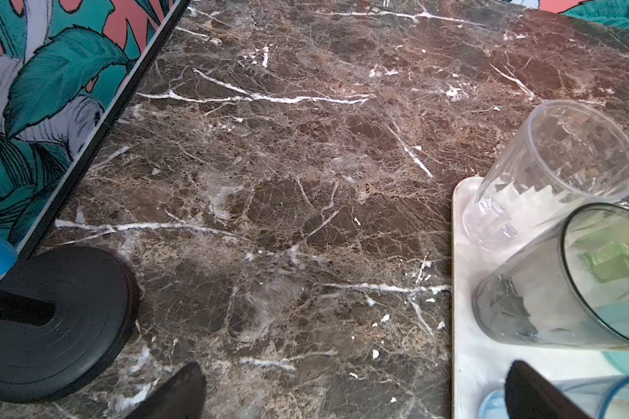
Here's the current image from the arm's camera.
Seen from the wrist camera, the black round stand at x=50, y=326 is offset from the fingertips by 23.8 centimetres to the left.
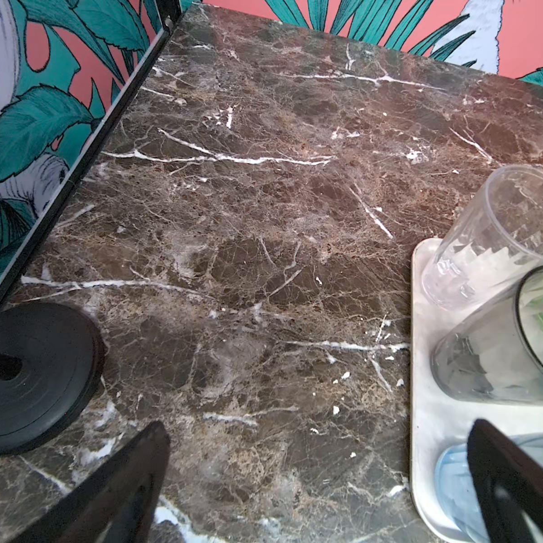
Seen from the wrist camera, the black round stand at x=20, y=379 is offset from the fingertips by 23.7 centimetres to the left.
